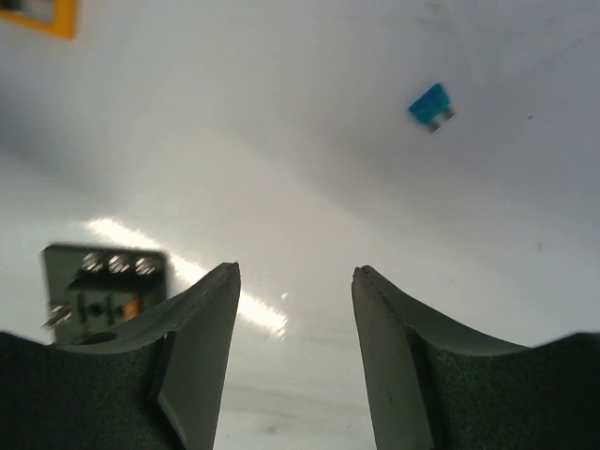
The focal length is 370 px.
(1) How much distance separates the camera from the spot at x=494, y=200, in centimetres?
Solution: Roughly 20.4 cm
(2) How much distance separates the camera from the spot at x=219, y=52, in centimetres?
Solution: Roughly 18.1 cm
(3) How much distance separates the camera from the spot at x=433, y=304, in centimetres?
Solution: Roughly 22.6 cm
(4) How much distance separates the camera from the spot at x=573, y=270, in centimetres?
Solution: Roughly 21.8 cm
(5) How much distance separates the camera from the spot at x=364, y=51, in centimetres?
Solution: Roughly 18.0 cm
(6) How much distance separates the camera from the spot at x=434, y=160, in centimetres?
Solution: Roughly 19.7 cm
